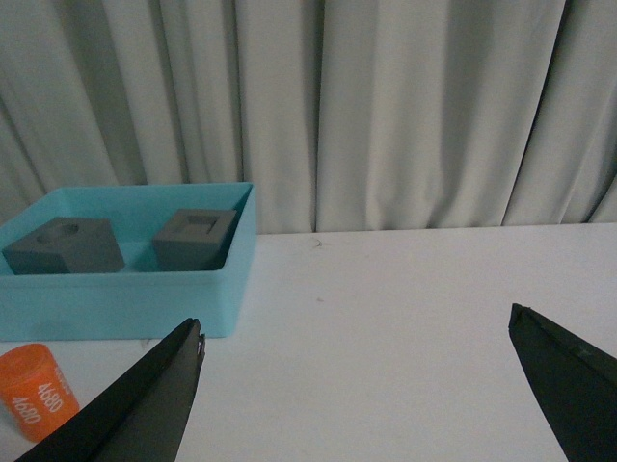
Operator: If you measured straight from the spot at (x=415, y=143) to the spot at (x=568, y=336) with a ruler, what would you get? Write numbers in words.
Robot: five hundred thirty millimetres
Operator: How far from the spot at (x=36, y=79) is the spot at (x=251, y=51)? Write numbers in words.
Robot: two hundred ninety millimetres
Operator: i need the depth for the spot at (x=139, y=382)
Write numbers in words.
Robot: seventy-four millimetres
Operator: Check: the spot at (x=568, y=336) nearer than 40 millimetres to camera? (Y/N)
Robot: N
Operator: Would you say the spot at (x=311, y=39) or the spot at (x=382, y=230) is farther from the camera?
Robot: the spot at (x=382, y=230)
